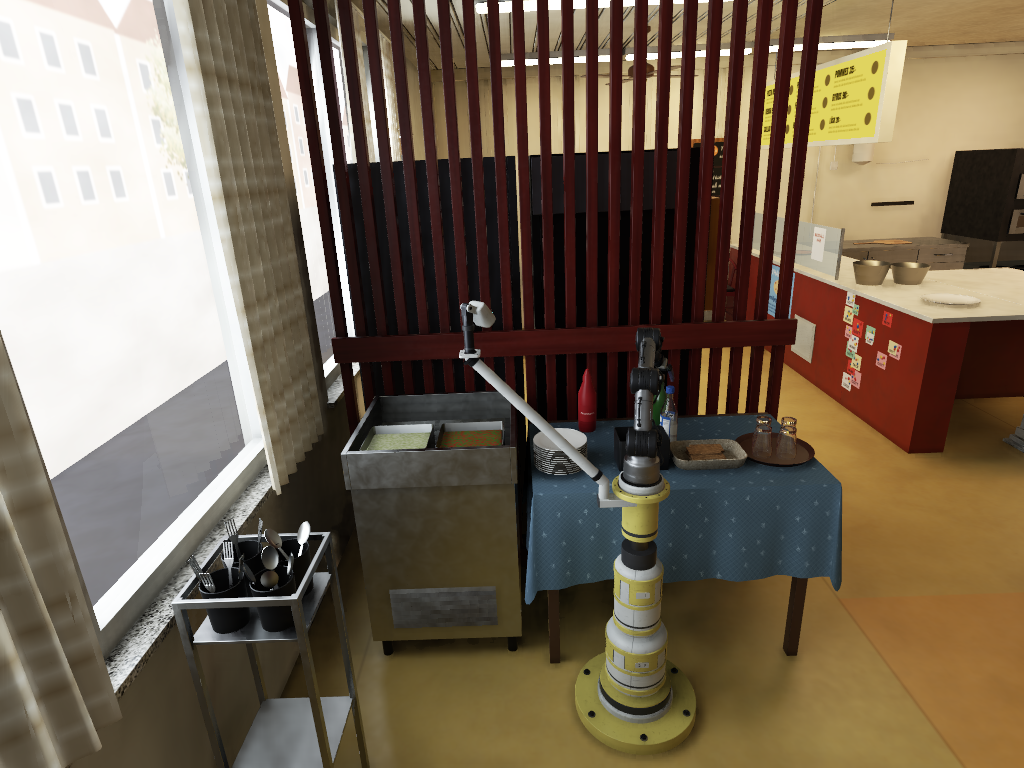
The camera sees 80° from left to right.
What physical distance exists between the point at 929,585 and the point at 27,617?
3177 millimetres

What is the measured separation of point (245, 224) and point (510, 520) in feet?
4.371

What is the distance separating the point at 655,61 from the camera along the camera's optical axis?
629.1cm

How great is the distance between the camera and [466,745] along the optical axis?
2.054 metres

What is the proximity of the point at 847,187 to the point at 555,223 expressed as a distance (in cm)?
557.7

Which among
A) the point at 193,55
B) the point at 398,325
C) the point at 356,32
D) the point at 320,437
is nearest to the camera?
the point at 193,55

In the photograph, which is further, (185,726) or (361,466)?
(361,466)

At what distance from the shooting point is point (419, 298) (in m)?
2.541

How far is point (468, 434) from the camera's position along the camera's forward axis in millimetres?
2323

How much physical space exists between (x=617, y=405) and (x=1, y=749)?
7.884ft

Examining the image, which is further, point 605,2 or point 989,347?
point 989,347

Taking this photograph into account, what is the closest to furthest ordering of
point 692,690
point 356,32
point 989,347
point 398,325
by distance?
point 692,690 < point 398,325 < point 356,32 < point 989,347

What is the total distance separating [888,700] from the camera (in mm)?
2149

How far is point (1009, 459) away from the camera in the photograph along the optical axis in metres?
3.743

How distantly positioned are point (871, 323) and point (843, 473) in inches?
47.19

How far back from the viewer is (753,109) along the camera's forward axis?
2.298 m

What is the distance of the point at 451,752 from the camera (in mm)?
2032

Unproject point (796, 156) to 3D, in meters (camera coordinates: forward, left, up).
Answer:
(2.352, -1.092, 0.873)

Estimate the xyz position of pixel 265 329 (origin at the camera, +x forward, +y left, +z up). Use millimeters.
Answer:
(2065, 830, 184)

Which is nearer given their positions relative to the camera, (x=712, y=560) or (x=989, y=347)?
(x=712, y=560)

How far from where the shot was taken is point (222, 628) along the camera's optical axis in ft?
4.944

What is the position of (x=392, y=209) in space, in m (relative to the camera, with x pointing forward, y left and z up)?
(2.422, 0.472, 0.689)

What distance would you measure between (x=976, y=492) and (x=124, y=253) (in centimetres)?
611.3
